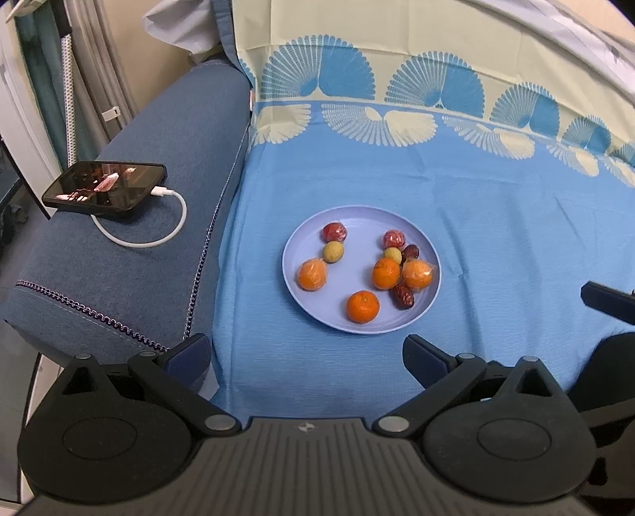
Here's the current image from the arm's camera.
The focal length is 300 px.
A grasp on the round orange fruit @ x=312, y=274 requires a jaw opening of about 4 cm.
Of the round orange fruit @ x=312, y=274 and the blue cloth @ x=519, y=233, the more remote from the camera is the blue cloth.
The real-world width of the pale blue plate @ x=367, y=224 is close to 20 cm.
Between the round orange fruit @ x=312, y=274 and the blue cloth @ x=519, y=233, the distance is 36 cm.
Measured in 3D, the distance from the pale blue plate @ x=367, y=224 to the black phone @ x=91, y=187 is 36 cm.
